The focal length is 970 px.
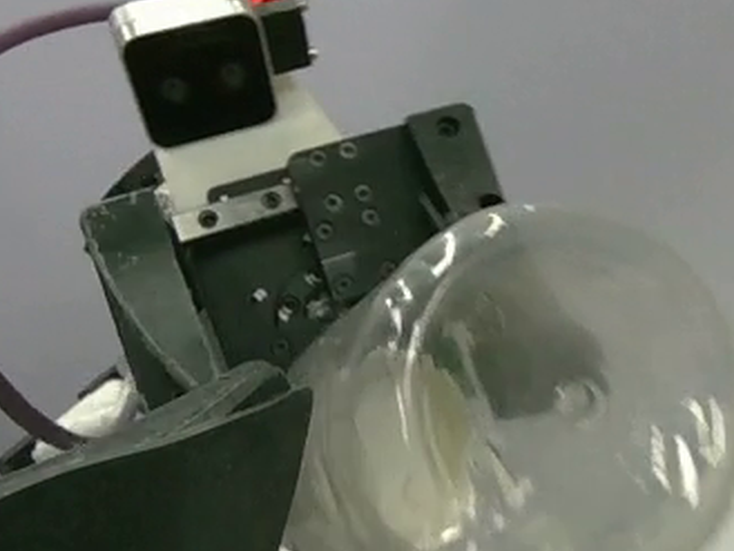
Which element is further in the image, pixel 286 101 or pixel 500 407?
pixel 286 101

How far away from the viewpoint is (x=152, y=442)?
0.364ft

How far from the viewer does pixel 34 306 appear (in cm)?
76.4

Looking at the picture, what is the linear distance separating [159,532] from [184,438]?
0.011m

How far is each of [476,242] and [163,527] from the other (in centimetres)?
8.3

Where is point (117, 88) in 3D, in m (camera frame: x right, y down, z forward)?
(-0.168, -0.131, 0.728)

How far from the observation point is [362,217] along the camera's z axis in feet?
1.019

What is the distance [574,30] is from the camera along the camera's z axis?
76.4 centimetres

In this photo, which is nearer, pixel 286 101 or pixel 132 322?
pixel 132 322

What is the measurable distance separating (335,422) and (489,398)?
0.028 m

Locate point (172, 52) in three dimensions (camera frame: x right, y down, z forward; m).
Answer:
(-0.056, -0.067, 0.309)

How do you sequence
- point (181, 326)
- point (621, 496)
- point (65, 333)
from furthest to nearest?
point (65, 333) → point (181, 326) → point (621, 496)

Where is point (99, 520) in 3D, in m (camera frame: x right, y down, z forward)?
(-0.024, 0.022, 0.096)

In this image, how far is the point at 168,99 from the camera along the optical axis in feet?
1.035

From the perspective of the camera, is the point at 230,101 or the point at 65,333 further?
the point at 65,333

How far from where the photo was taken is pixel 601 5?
760 mm

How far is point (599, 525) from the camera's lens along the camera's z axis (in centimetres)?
16.5

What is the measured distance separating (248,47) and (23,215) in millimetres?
473

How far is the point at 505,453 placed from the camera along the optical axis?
0.568ft

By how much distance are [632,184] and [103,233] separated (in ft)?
1.961

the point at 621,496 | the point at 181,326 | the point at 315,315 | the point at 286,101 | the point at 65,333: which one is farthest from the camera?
the point at 65,333

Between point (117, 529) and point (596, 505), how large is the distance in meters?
0.094

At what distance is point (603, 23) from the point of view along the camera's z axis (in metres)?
0.765
